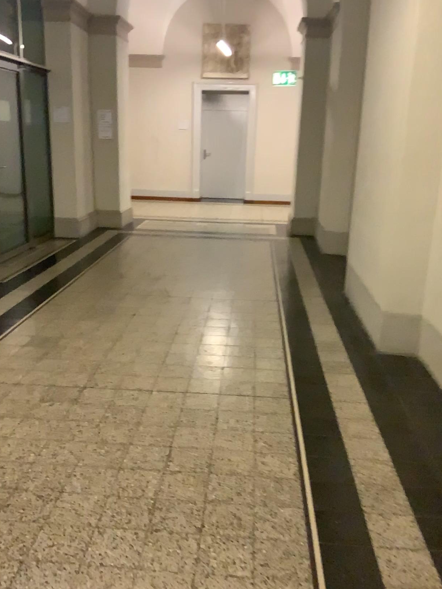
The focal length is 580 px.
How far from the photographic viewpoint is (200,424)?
300 cm

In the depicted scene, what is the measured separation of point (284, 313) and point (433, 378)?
149 centimetres

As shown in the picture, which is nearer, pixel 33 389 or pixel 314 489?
pixel 314 489

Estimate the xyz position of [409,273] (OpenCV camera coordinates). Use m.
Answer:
(1.25, -0.14, 3.86)

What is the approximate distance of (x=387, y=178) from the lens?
12.8ft

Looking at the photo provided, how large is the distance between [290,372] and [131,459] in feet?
4.42

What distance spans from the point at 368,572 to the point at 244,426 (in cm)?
107

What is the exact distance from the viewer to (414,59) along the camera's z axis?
11.7 feet

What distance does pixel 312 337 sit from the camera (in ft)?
14.1

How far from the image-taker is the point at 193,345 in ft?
13.3

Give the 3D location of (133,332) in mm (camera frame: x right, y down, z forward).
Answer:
(-649, 281, 4287)

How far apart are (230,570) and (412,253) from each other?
2.50 m

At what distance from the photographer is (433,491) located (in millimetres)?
2494

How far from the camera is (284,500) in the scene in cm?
240

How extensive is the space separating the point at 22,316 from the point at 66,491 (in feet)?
7.95

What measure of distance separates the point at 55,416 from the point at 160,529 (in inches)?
42.3

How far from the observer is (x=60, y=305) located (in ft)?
15.9

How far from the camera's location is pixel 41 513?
2261mm

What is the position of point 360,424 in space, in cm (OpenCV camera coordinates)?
(73, 68, 304)
